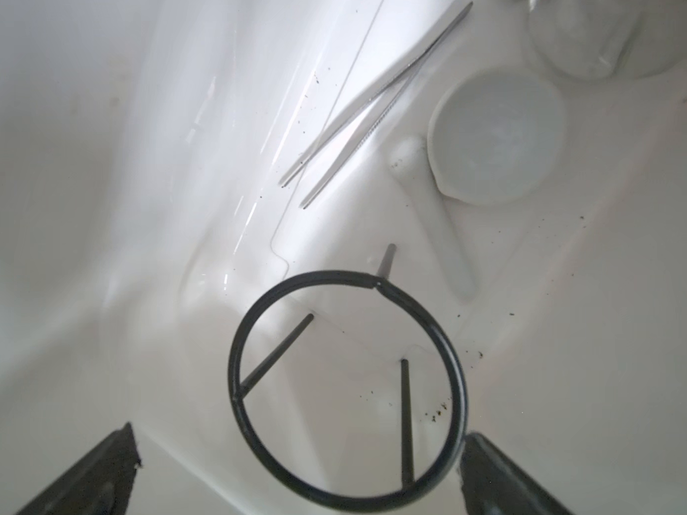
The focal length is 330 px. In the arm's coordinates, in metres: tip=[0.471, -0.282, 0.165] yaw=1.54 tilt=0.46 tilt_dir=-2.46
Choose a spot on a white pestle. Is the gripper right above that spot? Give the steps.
White pestle: pixel (440, 225)
Spot straight below the gripper: (358, 314)
Offset right in the picture ≈ 0.050 m
Offset up in the picture ≈ 0.057 m
Picture right, in the arm's axes = (cos(yaw), sin(yaw)) = (cos(1.54), sin(1.54)) = (0.031, 1.000)
Picture up, in the arm's axes = (-sin(yaw), cos(yaw)) = (-1.000, 0.031)
Move = offset right × picture right + offset up × picture up = 0.050 × (0.031, 1.000) + 0.057 × (-1.000, 0.031) = (-0.055, 0.052) m
Goal = tip + move = (0.471, -0.282) + (-0.055, 0.052) = (0.416, -0.230) m
Distance to move = √((-0.055)² + 0.052²) = 0.076 m
Lined up (within 0.02 m)? 0.076 ≥ 0.02, so no
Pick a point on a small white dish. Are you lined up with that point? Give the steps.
Small white dish: pixel (497, 138)
Spot straight below the gripper: (358, 314)
Offset right in the picture ≈ 0.074 m
Offset up in the picture ≈ 0.099 m
Picture right, in the arm's axes = (cos(yaw), sin(yaw)) = (cos(1.54), sin(1.54)) = (0.031, 1.000)
Picture up, in the arm's axes = (-sin(yaw), cos(yaw)) = (-1.000, 0.031)
Move = offset right × picture right + offset up × picture up = 0.074 × (0.031, 1.000) + 0.099 × (-1.000, 0.031) = (-0.097, 0.077) m
Goal = tip + move = (0.471, -0.282) + (-0.097, 0.077) = (0.374, -0.205) m
Distance to move = √((-0.097)² + 0.077²) = 0.124 m
Lined up (within 0.02 m)? 0.124 ≥ 0.02, so no
